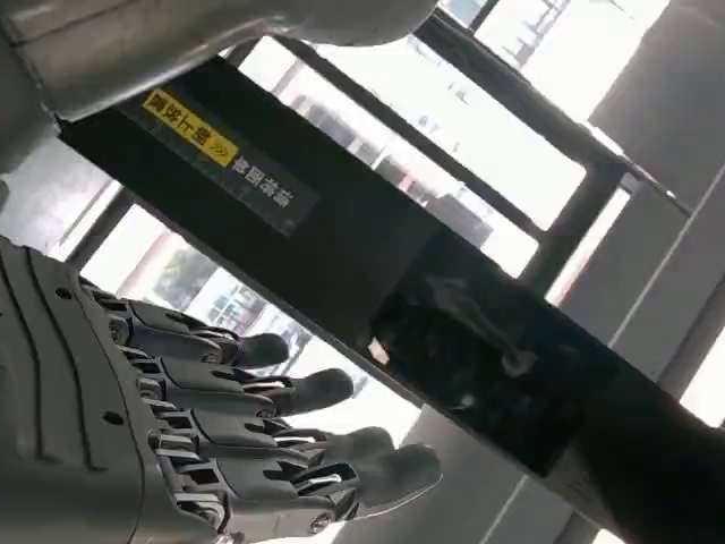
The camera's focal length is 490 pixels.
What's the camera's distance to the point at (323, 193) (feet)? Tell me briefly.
1.5 feet, roughly.

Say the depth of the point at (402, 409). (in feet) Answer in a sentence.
The point at (402, 409) sits about 9.9 feet away.

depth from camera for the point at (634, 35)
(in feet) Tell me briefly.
Looks like 10.6 feet.

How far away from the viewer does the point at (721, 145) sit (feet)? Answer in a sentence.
I'd estimate 10.3 feet.

